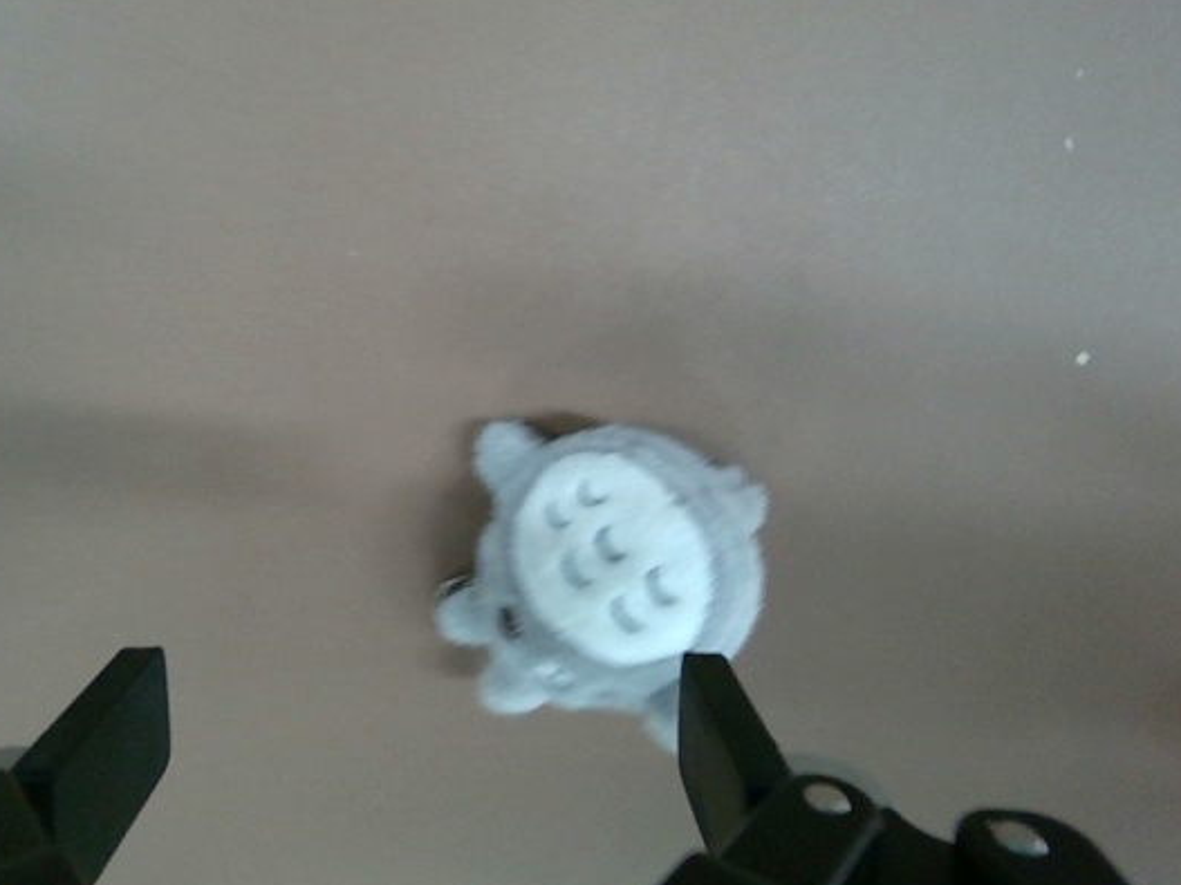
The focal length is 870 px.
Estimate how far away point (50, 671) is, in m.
0.296
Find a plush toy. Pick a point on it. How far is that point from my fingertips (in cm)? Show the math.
Where the fingertips would meet: at (423, 701), depth ≈ 16.4 cm
Plush toy: at (617, 554), depth ≈ 25.3 cm
Ahead = object depth - fingertip depth = 25.3 - 16.4 = 8.9 cm
Right of the fingertips ≈ 5.1 cm
Down from the fingertips ≈ -0.9 cm
Straight-line distance = √(ahead² + right² + down²) = √(8.9² + 5.1² + (-0.9)²) = 10.3 cm
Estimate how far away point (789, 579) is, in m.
0.338
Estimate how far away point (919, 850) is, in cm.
10.2
